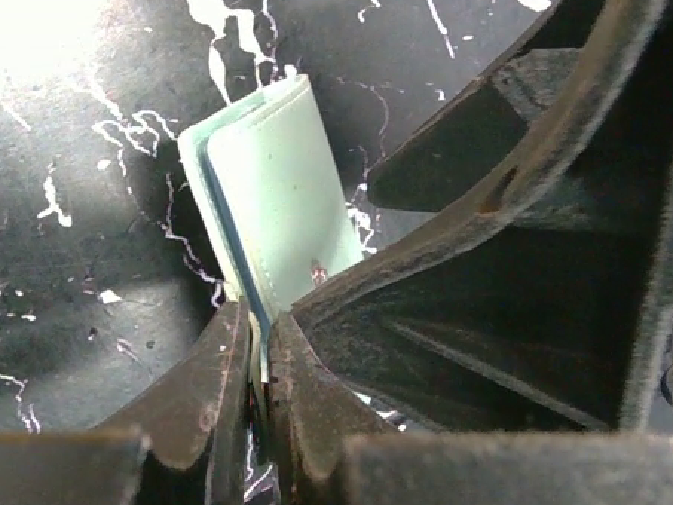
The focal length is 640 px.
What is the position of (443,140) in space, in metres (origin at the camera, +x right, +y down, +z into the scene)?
(0.031, -0.034, 0.196)

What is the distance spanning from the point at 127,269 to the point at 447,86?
143mm

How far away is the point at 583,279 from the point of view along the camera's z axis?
4.39 inches

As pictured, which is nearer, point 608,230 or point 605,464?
point 605,464

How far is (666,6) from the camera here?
78mm

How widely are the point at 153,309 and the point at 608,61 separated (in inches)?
6.53

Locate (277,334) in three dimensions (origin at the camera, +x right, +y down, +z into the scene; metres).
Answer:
(-0.012, 0.016, 0.124)

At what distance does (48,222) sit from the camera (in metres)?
0.19

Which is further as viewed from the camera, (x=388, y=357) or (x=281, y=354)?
(x=388, y=357)

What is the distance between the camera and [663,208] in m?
0.09

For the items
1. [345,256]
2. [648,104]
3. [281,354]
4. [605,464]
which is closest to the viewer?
[605,464]

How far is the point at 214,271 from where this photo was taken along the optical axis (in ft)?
0.72

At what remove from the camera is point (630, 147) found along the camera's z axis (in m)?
0.09

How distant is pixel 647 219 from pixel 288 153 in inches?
4.34

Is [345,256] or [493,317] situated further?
[345,256]

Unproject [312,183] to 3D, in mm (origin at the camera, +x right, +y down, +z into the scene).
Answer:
(-8, -21, 200)

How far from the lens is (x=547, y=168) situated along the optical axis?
95mm

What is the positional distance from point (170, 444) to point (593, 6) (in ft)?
0.47

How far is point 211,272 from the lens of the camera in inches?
8.65

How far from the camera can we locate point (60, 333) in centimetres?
19.7

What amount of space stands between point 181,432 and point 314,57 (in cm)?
17.4

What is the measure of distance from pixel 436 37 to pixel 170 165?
0.381ft

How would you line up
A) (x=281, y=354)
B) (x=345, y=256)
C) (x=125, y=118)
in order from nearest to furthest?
(x=281, y=354), (x=125, y=118), (x=345, y=256)
